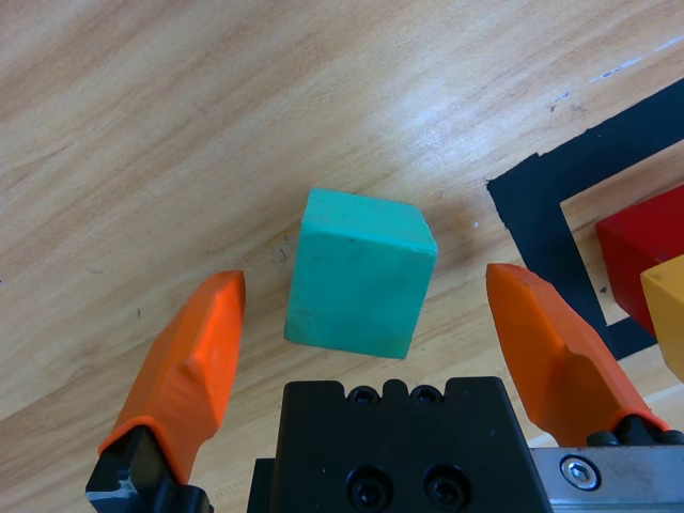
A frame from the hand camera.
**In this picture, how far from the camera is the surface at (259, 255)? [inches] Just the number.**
6.5

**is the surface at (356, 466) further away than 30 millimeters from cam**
Yep

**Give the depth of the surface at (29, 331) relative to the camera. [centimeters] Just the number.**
18.2

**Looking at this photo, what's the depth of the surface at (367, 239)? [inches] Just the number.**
4.7

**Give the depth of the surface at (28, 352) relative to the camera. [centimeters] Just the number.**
18.6

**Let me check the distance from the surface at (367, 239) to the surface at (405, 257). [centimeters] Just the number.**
1.2

